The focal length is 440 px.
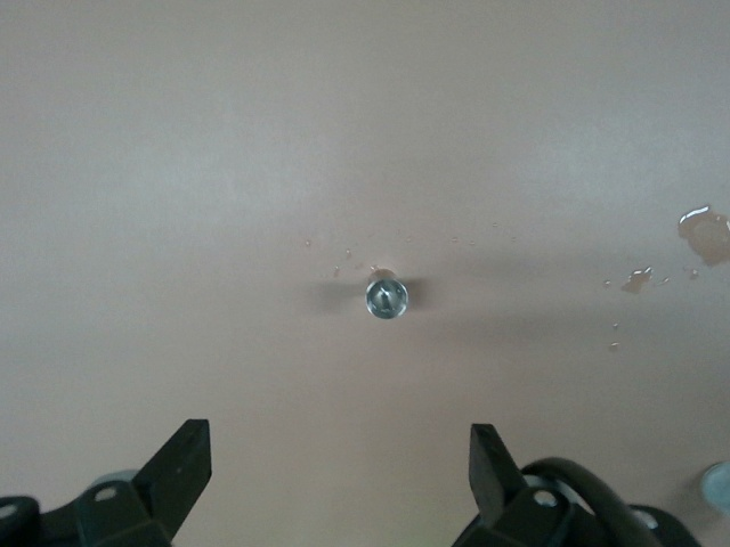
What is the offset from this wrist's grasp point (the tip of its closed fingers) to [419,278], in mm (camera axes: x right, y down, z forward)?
(81, -62, 452)

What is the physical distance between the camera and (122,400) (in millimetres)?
642

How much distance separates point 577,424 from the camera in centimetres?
64.7

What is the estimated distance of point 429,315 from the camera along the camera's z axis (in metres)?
0.624

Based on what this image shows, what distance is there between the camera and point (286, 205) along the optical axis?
60.2 cm

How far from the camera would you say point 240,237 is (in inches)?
23.95

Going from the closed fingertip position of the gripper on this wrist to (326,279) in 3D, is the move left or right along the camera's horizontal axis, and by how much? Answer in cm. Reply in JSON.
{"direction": "left", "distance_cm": 4.7}

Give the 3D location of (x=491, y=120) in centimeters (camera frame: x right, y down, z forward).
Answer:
(16.3, -21.1, 58.6)

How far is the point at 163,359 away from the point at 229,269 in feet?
0.543

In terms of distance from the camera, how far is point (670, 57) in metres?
0.574

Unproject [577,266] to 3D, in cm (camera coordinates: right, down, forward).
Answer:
(29.2, -1.7, 61.3)

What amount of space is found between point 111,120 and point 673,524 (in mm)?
693

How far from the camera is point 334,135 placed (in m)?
0.589

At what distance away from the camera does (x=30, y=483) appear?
66.1cm

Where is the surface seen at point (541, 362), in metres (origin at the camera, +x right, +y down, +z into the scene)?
(0.249, 0.122, 0.634)

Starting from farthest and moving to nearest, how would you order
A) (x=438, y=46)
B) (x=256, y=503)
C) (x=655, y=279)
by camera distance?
(x=256, y=503) → (x=655, y=279) → (x=438, y=46)

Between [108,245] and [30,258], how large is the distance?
114 millimetres

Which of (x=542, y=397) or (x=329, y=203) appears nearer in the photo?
(x=329, y=203)

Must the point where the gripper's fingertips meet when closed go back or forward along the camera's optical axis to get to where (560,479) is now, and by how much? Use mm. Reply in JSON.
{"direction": "back", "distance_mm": 53}

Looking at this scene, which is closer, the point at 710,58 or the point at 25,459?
the point at 710,58

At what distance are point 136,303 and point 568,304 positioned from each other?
611 mm

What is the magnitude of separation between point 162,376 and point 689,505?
2.657ft

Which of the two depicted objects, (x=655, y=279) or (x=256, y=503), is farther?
(x=256, y=503)

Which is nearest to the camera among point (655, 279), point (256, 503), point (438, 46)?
point (438, 46)

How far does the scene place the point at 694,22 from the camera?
56.8cm

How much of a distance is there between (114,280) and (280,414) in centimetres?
30.1

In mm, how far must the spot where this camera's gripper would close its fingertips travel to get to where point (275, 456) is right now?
545
